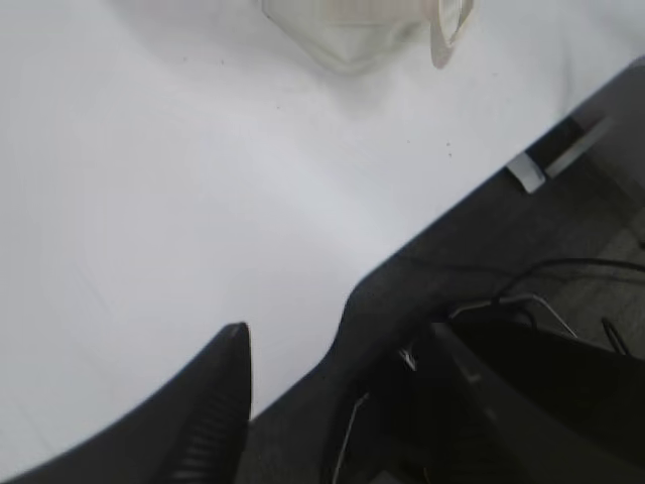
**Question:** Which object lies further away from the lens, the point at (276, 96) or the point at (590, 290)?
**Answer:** the point at (590, 290)

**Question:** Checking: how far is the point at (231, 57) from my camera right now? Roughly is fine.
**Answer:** 39cm

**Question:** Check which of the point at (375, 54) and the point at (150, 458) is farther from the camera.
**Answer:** the point at (375, 54)

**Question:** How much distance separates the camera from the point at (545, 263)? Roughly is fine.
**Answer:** 110cm

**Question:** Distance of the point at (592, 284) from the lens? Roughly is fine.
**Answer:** 110cm

